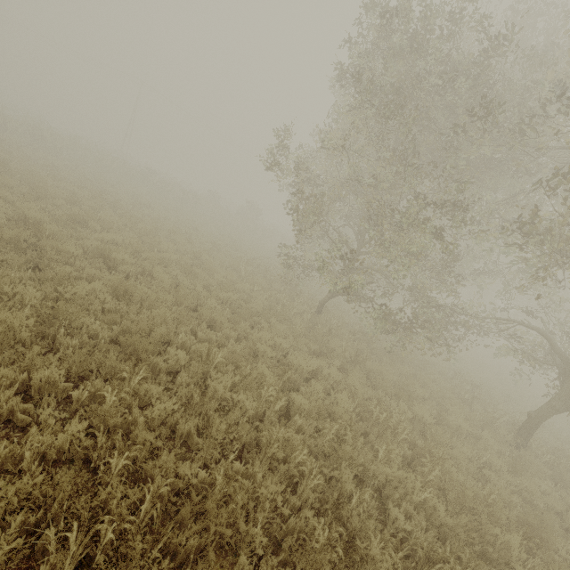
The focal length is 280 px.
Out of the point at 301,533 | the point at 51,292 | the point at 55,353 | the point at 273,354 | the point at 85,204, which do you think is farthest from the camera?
the point at 85,204

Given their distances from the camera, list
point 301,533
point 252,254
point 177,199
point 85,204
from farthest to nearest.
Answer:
point 177,199
point 252,254
point 85,204
point 301,533

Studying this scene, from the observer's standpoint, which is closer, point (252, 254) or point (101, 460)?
point (101, 460)

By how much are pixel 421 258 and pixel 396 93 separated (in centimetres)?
598

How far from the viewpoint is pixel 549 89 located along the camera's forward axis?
6.07 m

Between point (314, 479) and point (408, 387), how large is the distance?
6.43 metres

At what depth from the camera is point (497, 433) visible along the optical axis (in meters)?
9.74

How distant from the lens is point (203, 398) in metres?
4.79

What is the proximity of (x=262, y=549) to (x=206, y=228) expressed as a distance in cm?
2032

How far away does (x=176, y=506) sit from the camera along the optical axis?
3605 mm

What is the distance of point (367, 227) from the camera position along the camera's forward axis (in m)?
9.42

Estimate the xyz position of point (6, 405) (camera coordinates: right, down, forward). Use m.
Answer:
(-3.55, 1.54, 3.63)

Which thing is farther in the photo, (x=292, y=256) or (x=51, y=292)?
(x=292, y=256)

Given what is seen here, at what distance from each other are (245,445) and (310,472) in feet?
3.71

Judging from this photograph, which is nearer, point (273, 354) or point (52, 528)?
point (52, 528)

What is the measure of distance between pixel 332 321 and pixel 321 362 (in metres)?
4.63

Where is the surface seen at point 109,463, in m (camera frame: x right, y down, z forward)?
(-2.09, 2.14, 3.41)

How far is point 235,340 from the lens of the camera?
26.9 feet

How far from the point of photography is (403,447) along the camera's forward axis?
21.1 ft

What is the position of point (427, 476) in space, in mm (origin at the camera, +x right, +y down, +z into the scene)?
(2825, 3776, 5633)

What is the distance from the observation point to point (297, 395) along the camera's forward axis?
250 inches

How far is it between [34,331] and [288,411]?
16.3ft
